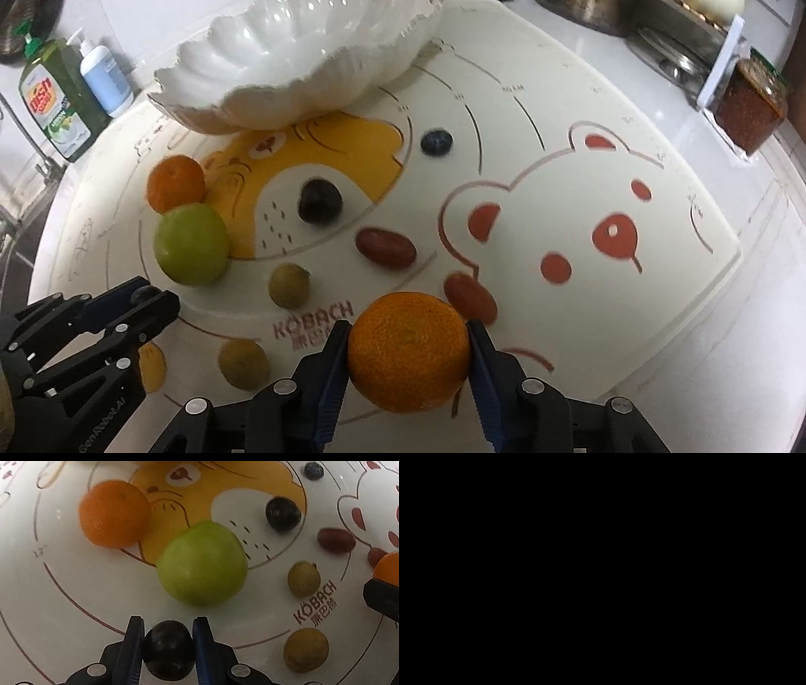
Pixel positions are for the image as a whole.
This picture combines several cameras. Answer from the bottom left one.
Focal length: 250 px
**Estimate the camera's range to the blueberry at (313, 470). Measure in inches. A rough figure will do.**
8 inches

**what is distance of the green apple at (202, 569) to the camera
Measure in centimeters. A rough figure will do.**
12 centimeters

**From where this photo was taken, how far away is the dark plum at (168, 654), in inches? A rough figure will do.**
4 inches

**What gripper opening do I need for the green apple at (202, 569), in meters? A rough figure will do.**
0.05 meters

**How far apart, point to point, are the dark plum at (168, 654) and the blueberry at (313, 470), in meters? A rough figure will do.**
0.21 meters

